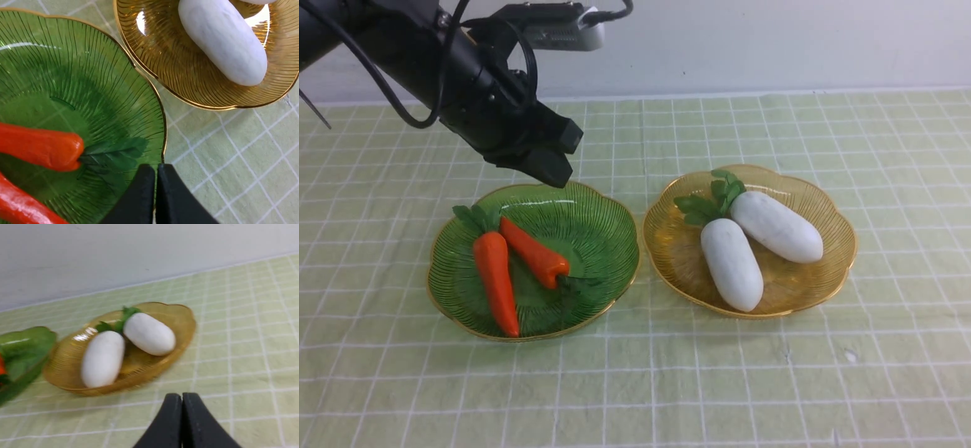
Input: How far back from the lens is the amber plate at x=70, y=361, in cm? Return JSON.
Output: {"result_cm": 49.4}
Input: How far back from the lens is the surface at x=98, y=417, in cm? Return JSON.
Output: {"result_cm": 37.2}
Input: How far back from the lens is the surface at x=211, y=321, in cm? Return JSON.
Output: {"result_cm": 50.7}
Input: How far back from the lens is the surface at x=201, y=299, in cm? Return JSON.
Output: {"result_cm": 60.6}
